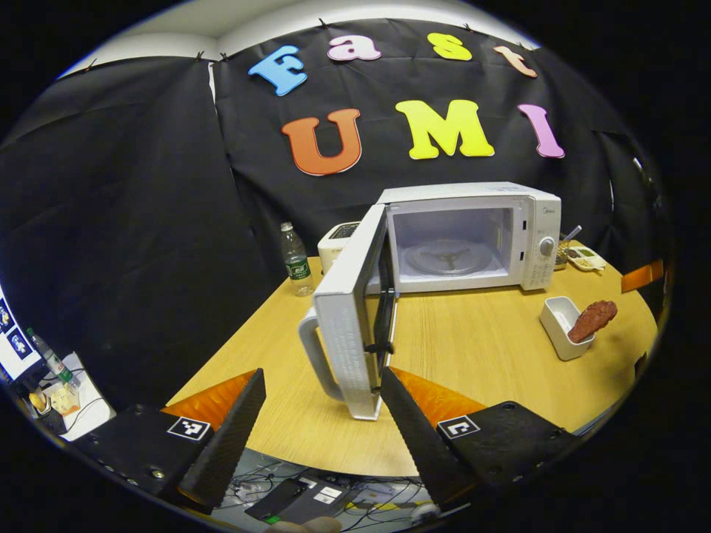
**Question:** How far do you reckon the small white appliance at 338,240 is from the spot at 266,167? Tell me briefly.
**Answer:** 526 mm or so.

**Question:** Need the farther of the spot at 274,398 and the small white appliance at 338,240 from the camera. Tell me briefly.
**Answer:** It's the small white appliance at 338,240.

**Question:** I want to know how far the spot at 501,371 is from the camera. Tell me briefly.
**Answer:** Estimated at 272 mm.

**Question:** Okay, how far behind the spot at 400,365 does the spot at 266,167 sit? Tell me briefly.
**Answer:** Depth difference is 429 mm.

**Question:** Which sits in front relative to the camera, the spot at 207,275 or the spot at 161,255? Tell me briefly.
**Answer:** The closer one is the spot at 161,255.

